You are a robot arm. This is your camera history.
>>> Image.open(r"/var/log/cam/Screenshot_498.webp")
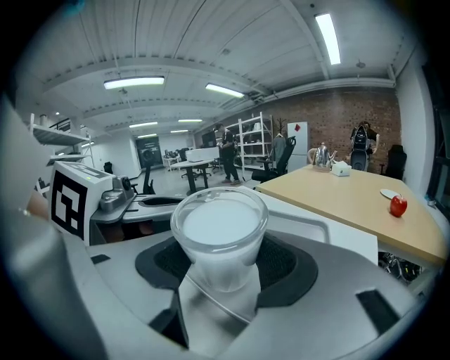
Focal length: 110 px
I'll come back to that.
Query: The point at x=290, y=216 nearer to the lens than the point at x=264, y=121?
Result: yes
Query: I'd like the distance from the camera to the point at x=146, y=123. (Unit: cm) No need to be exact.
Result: 364 cm
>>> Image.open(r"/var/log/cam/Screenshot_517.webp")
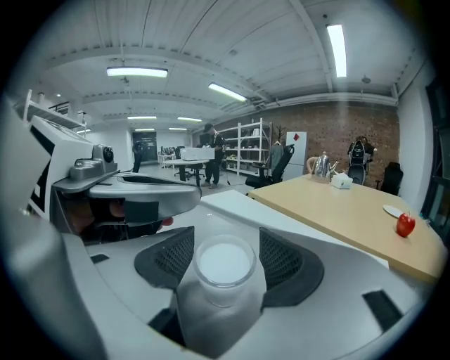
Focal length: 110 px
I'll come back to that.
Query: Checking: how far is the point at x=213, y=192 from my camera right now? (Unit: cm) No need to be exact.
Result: 242 cm
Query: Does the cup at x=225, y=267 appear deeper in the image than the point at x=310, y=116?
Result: no
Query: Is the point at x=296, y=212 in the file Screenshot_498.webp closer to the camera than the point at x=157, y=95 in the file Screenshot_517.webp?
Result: yes
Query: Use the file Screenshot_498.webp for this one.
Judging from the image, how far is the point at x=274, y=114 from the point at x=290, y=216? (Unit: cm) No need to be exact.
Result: 396 cm
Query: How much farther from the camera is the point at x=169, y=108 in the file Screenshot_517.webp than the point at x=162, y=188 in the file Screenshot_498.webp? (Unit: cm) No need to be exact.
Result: 67 cm
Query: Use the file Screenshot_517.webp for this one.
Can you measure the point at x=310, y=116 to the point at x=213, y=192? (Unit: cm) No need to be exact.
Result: 341 cm
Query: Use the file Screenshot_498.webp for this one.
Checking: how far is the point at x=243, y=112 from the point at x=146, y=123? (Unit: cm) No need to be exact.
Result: 418 cm
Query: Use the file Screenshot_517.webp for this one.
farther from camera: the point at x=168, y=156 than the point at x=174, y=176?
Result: yes
